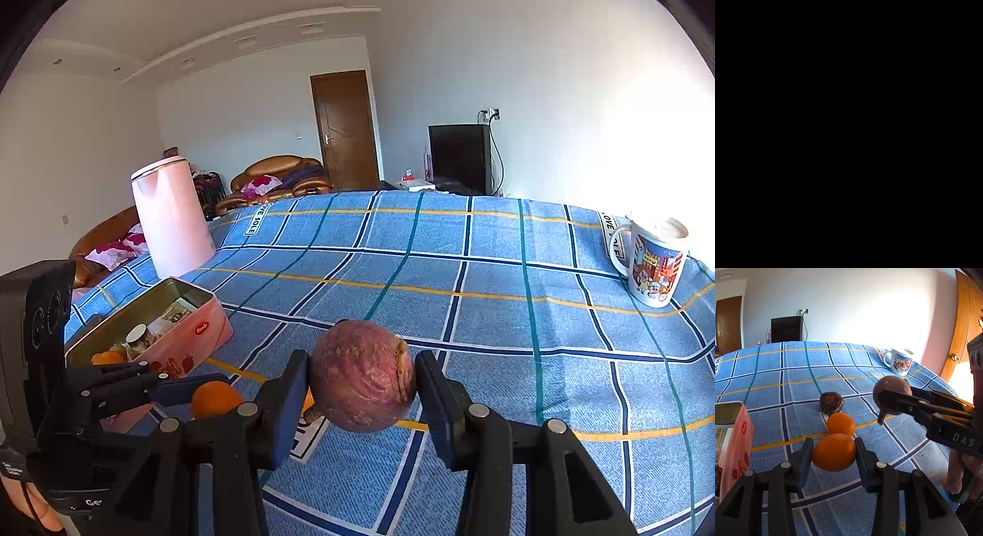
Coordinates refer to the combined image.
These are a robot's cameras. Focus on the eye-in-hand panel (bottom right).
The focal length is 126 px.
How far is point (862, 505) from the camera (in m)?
0.100
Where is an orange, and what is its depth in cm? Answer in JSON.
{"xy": [834, 452], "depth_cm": 9.4}
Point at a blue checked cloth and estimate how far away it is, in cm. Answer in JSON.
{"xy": [771, 383], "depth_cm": 26.1}
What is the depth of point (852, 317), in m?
1.065
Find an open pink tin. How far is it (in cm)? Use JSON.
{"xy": [740, 433], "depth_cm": 11.1}
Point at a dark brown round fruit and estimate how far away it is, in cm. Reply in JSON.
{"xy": [831, 402], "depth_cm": 19.8}
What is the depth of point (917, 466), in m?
0.139
